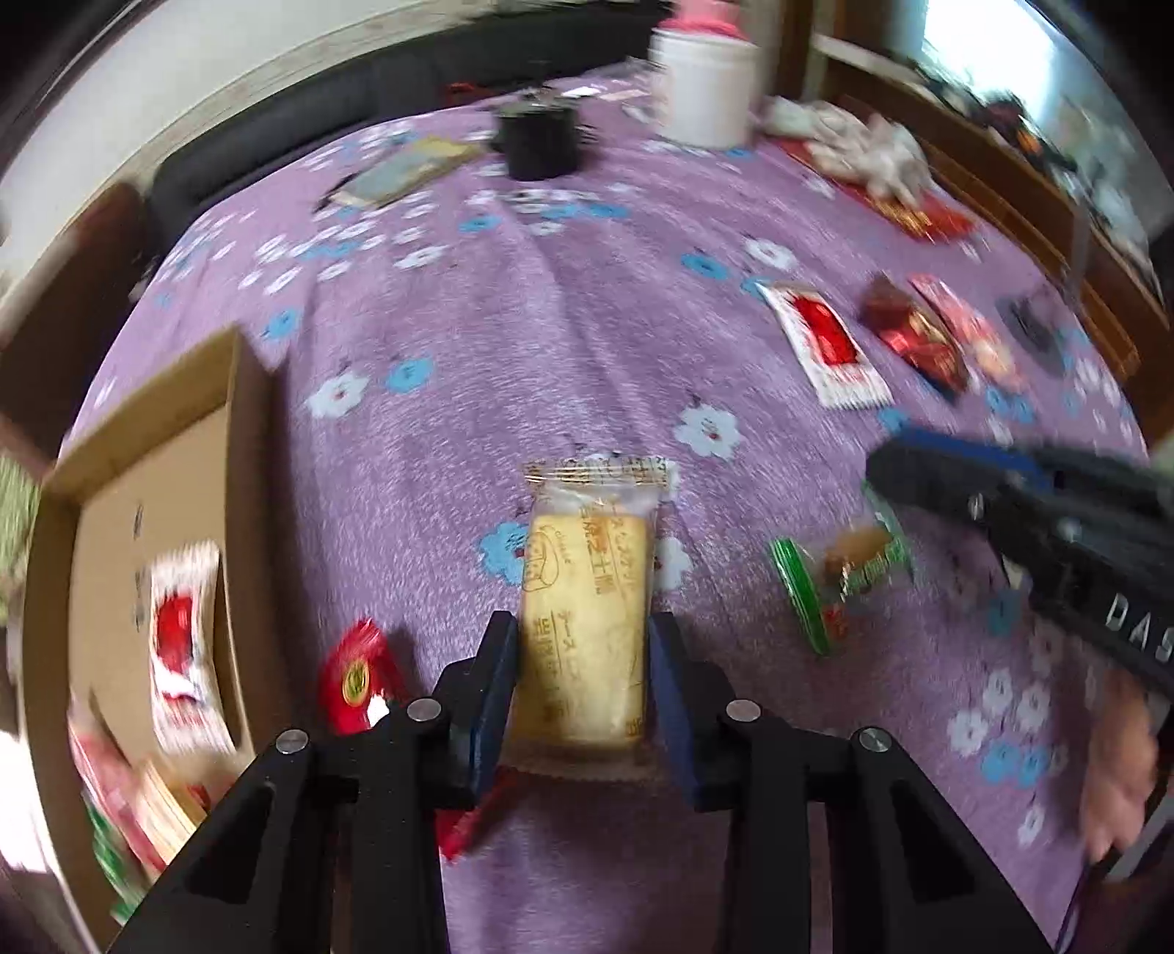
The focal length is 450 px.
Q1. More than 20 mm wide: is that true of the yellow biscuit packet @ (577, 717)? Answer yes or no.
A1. Yes.

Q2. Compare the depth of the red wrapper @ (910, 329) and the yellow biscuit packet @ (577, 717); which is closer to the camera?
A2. Closer: the yellow biscuit packet

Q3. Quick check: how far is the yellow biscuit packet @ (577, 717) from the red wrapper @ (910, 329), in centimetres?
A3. Approximately 21.8 cm.

